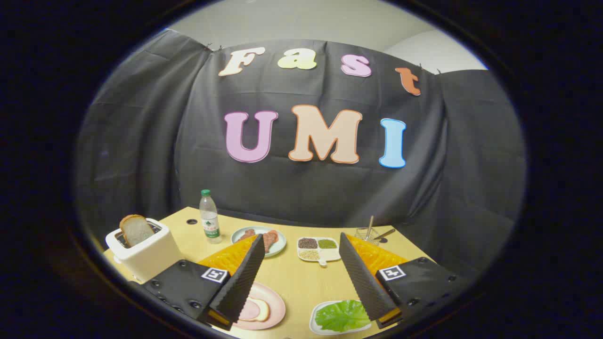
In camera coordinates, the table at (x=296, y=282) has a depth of 336 millimetres.
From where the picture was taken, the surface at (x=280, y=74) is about 680 millimetres away.
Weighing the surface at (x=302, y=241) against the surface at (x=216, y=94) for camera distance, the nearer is the surface at (x=302, y=241).
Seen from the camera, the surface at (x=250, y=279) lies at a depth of 83 millimetres.
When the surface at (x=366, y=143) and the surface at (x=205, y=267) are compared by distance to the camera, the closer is the surface at (x=205, y=267).
